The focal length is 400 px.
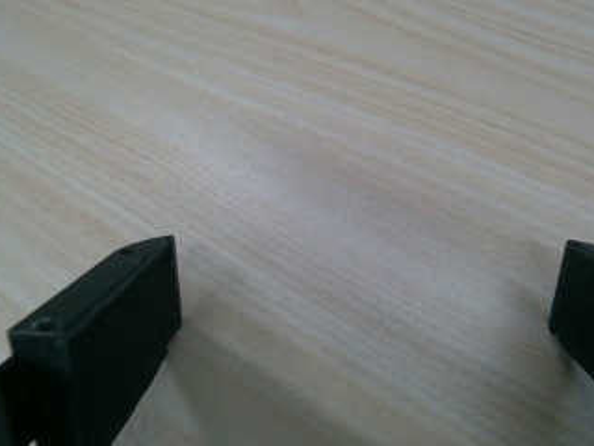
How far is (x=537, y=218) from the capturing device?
10.8 cm

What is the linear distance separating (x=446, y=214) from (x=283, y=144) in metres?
0.05

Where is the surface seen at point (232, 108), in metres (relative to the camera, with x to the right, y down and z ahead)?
(-0.021, -0.037, 0.133)

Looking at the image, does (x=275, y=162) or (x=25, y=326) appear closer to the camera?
(x=25, y=326)

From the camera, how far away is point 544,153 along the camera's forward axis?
0.12 metres

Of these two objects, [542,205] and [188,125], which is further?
[188,125]

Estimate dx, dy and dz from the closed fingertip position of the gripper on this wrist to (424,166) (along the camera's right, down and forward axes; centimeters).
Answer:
(2.2, -2.3, 0.7)

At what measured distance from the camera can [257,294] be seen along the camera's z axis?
0.343 ft

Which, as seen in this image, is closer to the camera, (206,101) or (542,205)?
(542,205)

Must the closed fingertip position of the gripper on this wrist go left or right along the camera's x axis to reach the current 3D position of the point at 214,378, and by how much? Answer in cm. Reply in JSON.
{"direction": "left", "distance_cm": 3.6}

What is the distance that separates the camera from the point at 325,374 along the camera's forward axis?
9.4 cm

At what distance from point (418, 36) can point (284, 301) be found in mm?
109

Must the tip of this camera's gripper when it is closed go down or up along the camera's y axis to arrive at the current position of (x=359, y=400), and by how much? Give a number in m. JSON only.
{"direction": "down", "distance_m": 0.034}

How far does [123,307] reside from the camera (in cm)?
6.4

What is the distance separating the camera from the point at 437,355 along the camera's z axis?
94mm

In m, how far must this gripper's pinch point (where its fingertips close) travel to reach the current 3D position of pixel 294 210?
0.02

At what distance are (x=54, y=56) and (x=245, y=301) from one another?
11.6cm

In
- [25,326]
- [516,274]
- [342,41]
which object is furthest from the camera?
[342,41]

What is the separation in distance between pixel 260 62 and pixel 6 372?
4.69 inches

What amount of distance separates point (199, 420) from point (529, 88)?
5.53 inches

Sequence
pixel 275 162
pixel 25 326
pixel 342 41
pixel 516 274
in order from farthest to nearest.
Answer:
pixel 342 41, pixel 275 162, pixel 516 274, pixel 25 326

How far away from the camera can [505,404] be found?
0.09 m

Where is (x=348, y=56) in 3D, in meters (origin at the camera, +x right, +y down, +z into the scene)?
(0.018, -0.059, 0.142)

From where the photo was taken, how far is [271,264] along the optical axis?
108mm

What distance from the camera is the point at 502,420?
0.09 meters

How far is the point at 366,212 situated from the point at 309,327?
36mm

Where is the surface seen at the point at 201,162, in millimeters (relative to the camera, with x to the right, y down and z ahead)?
(-29, -18, 124)
